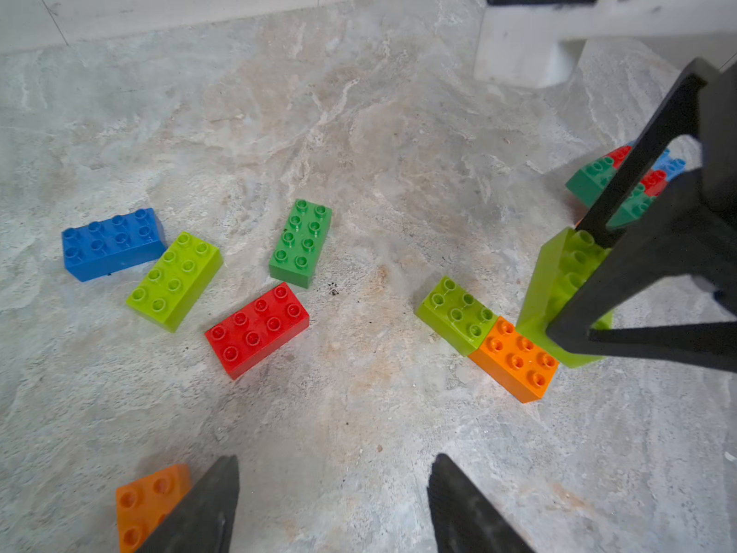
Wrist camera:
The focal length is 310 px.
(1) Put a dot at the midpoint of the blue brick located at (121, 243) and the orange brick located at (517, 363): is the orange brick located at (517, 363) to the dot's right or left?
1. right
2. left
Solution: 1
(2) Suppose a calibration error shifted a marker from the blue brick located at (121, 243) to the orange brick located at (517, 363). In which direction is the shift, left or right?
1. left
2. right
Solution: 2
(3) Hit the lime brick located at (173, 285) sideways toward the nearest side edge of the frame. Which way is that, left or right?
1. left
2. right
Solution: 1
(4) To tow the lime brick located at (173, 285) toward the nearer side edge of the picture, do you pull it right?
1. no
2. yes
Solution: 1
